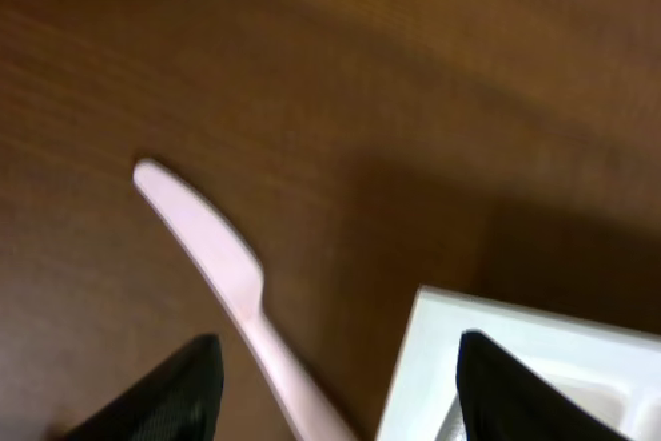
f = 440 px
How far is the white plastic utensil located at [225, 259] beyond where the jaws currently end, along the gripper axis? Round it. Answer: Roughly 4 in.
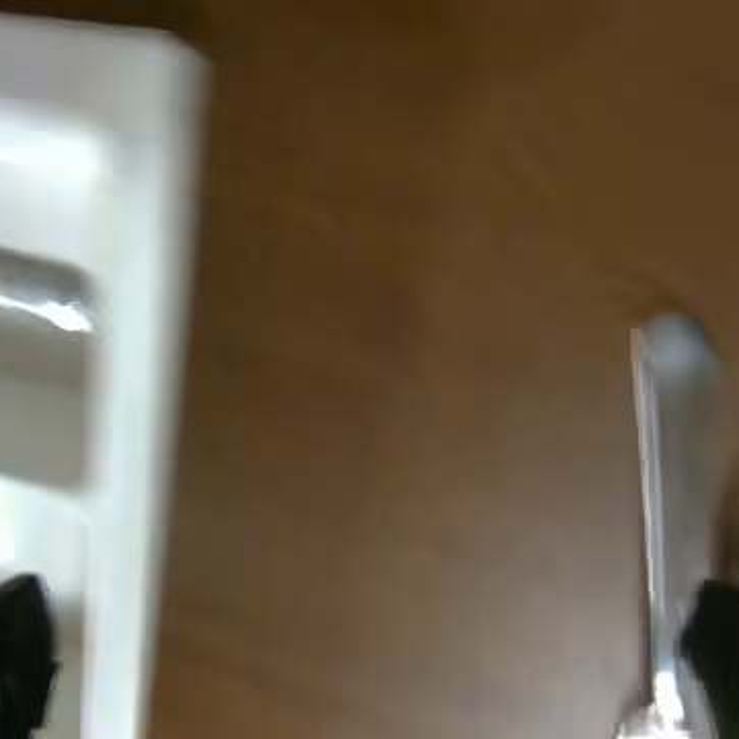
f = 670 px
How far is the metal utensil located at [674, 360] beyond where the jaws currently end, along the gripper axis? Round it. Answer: Roughly 4 in.
